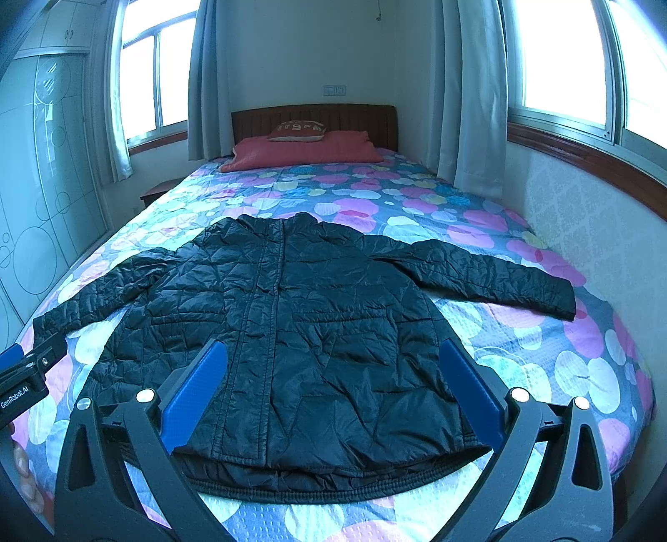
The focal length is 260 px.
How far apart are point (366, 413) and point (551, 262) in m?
0.618

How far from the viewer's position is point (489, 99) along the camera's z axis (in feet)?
1.894

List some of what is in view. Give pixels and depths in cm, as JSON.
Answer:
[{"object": "red pillow", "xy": [308, 151], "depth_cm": 143.0}, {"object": "black quilted jacket", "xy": [300, 325], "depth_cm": 35.9}, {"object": "wooden headboard", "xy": [313, 114], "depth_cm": 167.6}, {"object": "bed", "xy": [542, 367], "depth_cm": 27.5}]

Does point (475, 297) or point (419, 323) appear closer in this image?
point (419, 323)

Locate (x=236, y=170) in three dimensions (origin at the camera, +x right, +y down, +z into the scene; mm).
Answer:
(-597, -610, 1404)

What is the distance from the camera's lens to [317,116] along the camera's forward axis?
1686 mm

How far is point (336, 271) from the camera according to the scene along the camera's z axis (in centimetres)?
46.4

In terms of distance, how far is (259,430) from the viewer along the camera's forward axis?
8.91 inches

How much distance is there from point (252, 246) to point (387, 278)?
0.969 feet

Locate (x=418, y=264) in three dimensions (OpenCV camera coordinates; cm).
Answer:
(15.7, -1.0, 46.1)

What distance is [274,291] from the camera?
0.419m

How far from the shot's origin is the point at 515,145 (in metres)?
0.659

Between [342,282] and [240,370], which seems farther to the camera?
[342,282]

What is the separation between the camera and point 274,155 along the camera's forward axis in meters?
1.416

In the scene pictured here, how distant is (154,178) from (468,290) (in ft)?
8.042

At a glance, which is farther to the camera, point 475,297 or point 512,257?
point 512,257

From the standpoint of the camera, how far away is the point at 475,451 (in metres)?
0.196

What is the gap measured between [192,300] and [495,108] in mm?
979
